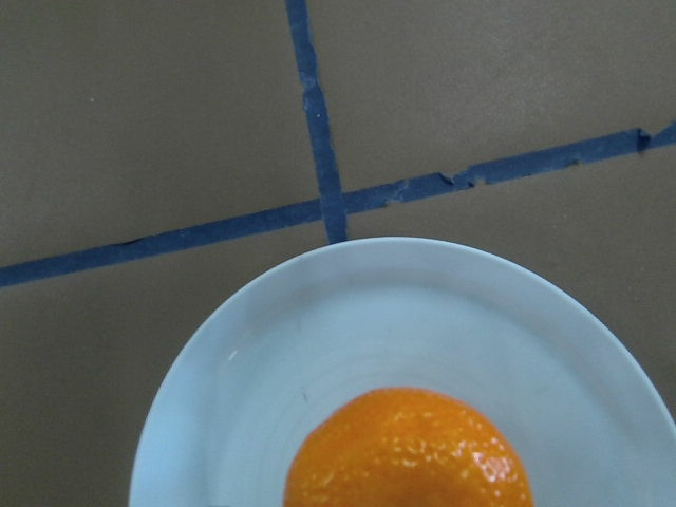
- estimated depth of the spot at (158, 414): 0.19 meters
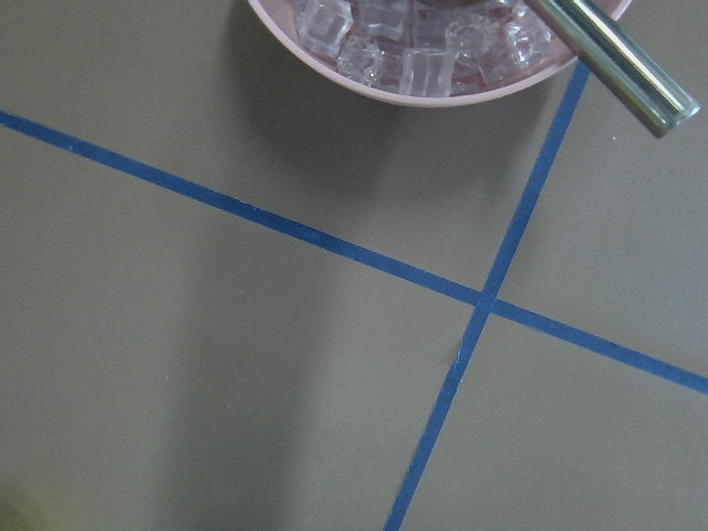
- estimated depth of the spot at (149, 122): 0.34 meters
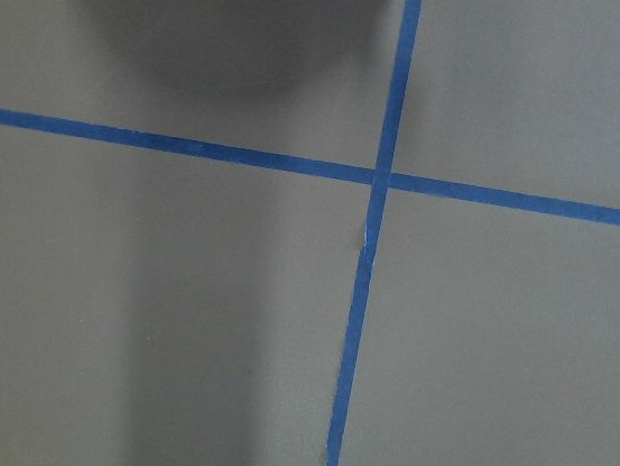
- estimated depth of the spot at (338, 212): 0.35 meters
